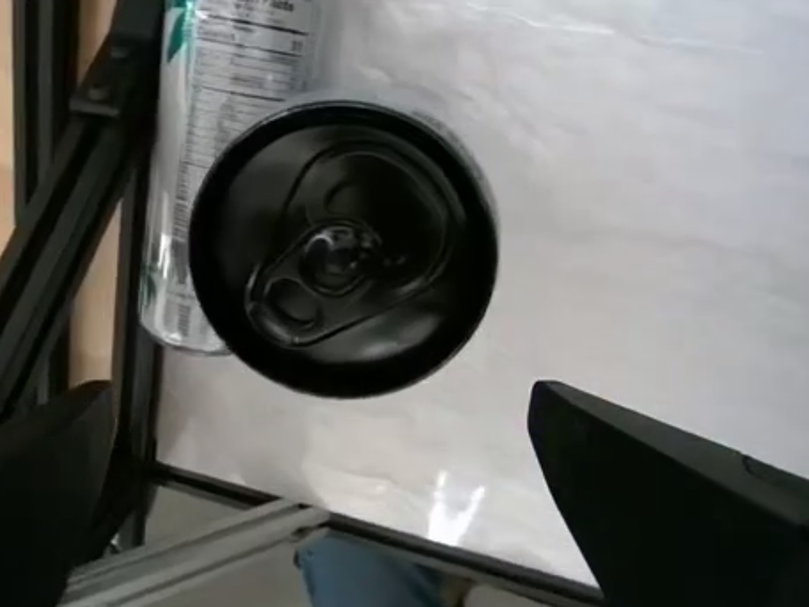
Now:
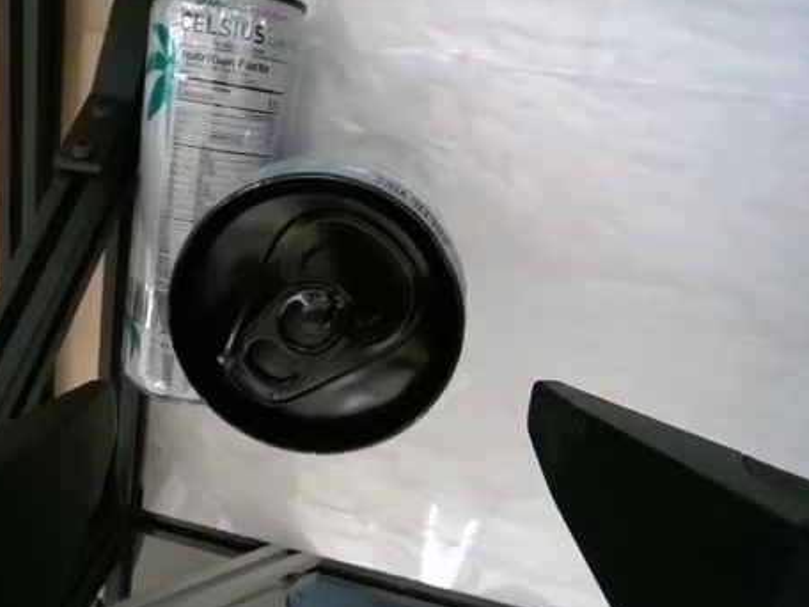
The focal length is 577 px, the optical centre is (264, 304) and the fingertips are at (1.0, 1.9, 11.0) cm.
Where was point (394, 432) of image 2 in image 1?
[417, 379]
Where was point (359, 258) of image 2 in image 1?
[389, 194]
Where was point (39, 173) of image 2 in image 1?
[55, 120]
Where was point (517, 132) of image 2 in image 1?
[544, 80]
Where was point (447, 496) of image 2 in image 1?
[460, 458]
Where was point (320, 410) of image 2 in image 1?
[341, 355]
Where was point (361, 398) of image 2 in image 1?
[384, 344]
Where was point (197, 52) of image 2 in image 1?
out of view
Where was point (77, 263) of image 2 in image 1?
[93, 210]
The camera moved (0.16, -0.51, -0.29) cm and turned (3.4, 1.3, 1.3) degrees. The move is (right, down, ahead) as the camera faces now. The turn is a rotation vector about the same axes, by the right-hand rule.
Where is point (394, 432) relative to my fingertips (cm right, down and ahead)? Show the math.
Same point in image 1: (417, 379)
Lens distortion: small
Without the rotation = (417, 379) rotated by (-3.4, -1.3, -1.3) degrees = (406, 410)
Disparity in y = 410 − 432 = -22 px
Pixels from centre = 410 − 304 = 106 px
Depth = (focal length × move down − pixels from centre × move ahead) ÷ disparity = (577 × (-0.51) − 106 × (-0.29)) ÷ (-22) = (-294.27 − (-30.74)) ÷ (-22) = -263.53 ÷ (-22) = 12.0 cm
Right of the camera = (x − centre x) × depth ÷ focal length = (394 − 264) × 12.0 ÷ 577 = 2.7 cm
Down from the camera = (y − centre y) × depth ÷ focal length = (432 − 304) × 12.0 ÷ 577 = 2.7 cm
Offset = (right, down, depth) − fingertips = (2.7, 2.7, 12.0) − (1.0, 1.9, 11.0) = (1.7, 0.8, 1.0) cm
Between the fingers? maybe
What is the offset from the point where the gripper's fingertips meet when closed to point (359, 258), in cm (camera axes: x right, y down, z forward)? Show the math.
Same point in image 1: (389, 194)
Lens distortion: small
Without the rotation = (389, 194) rotated by (-3.4, -1.3, -1.3) degrees = (372, 227)
Disparity in y = 227 − 258 = -31 px
Pixels from centre = 227 − 304 = -77 px
Depth = (focal length × move down − pixels from centre × move ahead) ÷ disparity = (577 × (-0.51) − (-77) × (-0.29)) ÷ (-31) = (-294.27 − 22.33) ÷ (-31) = -316.6 ÷ (-31) = 10.2 cm
Right of the camera = (x − centre x) × depth ÷ focal length = (359 − 264) × 10.2 ÷ 577 = 1.7 cm
Down from the camera = (y − centre y) × depth ÷ focal length = (258 − 304) × 10.2 ÷ 577 = -0.8 cm
Offset = (right, down, depth) − fingertips = (1.7, -0.8, 10.2) − (1.0, 1.9, 11.0) = (0.7, -2.7, -0.8) cm
Between the fingers? no
